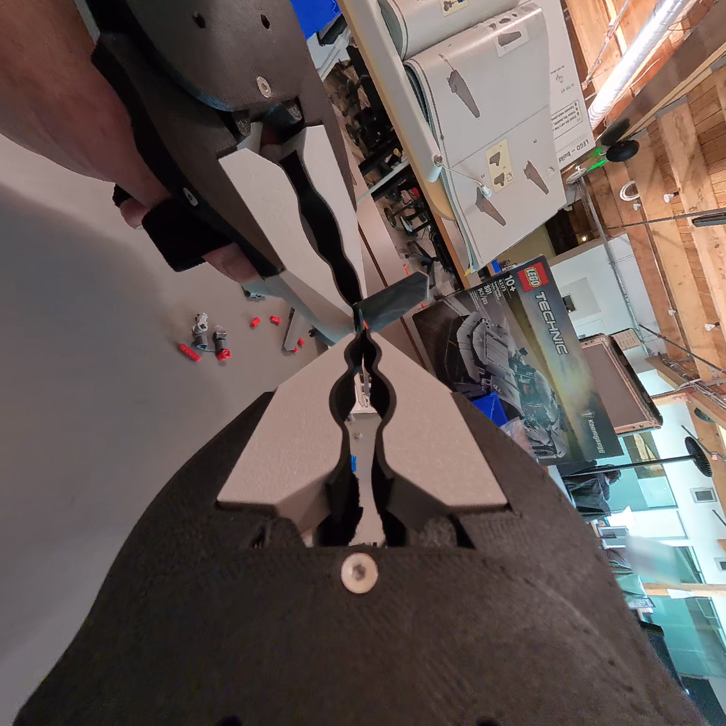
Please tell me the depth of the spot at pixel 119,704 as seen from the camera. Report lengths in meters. 0.037 m
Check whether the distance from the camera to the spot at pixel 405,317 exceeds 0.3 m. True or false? true
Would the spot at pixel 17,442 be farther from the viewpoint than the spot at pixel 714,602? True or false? false
